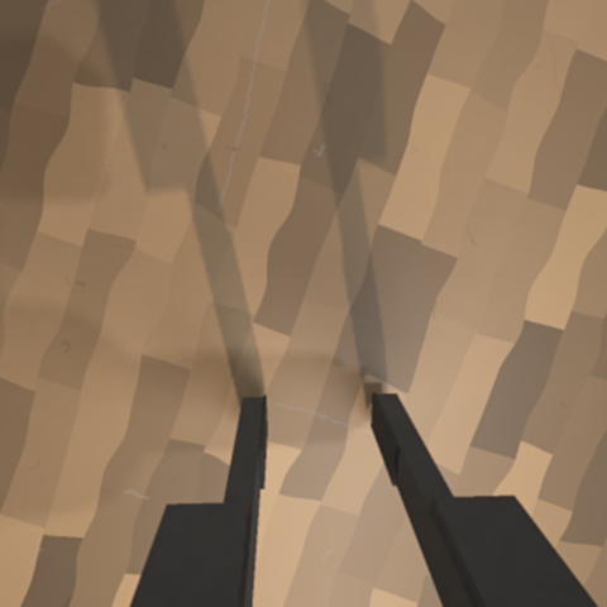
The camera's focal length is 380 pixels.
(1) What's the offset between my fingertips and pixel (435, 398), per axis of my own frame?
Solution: Right: 4.0 cm, then up: 0.1 cm, then forward: 0.5 cm
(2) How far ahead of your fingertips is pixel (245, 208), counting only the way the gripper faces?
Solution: 1.5 cm
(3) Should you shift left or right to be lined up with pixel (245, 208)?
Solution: Left
